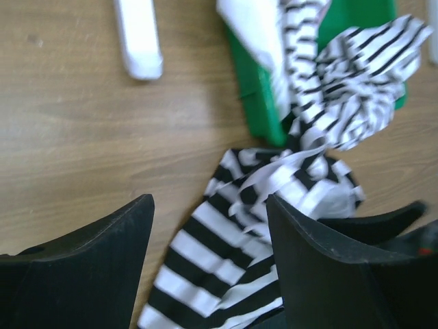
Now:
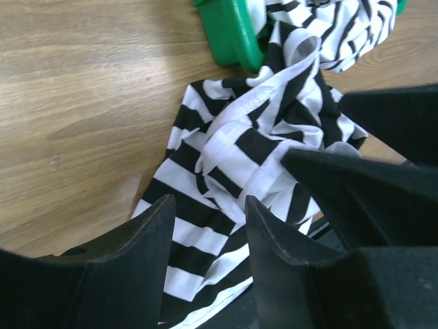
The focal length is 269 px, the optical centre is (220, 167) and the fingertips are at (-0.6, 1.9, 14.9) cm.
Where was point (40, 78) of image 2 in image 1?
[134, 138]
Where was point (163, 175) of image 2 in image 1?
[199, 214]
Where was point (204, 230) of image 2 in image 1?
[226, 261]
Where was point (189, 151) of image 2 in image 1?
[221, 198]
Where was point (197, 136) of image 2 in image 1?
[229, 187]
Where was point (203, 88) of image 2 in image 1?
[239, 155]
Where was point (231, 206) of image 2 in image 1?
[250, 243]
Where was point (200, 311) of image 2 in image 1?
out of view
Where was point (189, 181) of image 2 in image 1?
[221, 221]
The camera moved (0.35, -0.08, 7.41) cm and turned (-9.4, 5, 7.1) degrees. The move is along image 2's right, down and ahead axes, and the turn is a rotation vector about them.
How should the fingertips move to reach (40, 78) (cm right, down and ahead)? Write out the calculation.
Match in image 1: (134, 138)
Lens distortion: small
Corrected for the turn = (134, 138) rotated by (9.4, -5, -7.1) degrees = (98, 104)
Shift in x = 98 - 40 = 58 px
Pixels from centre = 98 - 220 = -122 px
Depth = (focal length * move right - pixels from centre * move ahead) / shift = (269 * 0.35 - (-122) * 7.41) / 58 = (94.15 - (-904.02)) / 58 = 998.17 / 58 = 17.2 cm
Right of the camera ~ -11.7 cm
Down from the camera ~ -5.8 cm
From the fingertips = (right, down, depth) - fingertips = (-11.7, -5.8, 17.2) - (-0.6, 1.9, 14.9) = (-11.1, -7.7, 2.3) cm
Would closing now pinch that exact spot? no
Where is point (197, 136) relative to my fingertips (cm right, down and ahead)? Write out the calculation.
Match in image 1: (229, 187)
Lens distortion: small
Corrected for the turn = (229, 187) rotated by (9.4, -5, -7.1) degrees = (205, 143)
Shift in x = 205 - 197 = 8 px, too small to triangulate
Depth ~ 21.7 cm
Right of the camera = (x - centre x) * depth / focal length = (197 - 220) * 21.7 / 269 = -1.9 cm
Down from the camera = (y - centre y) * depth / focal length = (136 - 167) * 21.7 / 269 = -2.5 cm
From the fingertips = (right, down, depth) - fingertips = (-1.9, -2.5, 21.7) - (-0.6, 1.9, 14.9) = (-1.3, -4.4, 6.8) cm
Would closing now pinch that exact spot? no
